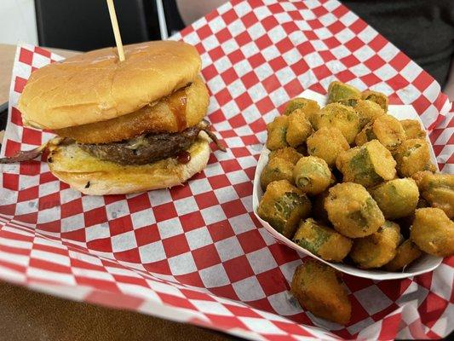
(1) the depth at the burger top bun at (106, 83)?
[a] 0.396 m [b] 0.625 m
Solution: a
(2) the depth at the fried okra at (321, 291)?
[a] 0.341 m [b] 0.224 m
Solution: a
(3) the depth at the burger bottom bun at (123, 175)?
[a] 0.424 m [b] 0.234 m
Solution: a
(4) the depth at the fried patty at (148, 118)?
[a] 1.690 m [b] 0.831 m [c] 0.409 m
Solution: c
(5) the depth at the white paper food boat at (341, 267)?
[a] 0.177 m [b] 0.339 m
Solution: b
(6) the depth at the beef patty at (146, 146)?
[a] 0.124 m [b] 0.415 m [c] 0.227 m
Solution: b
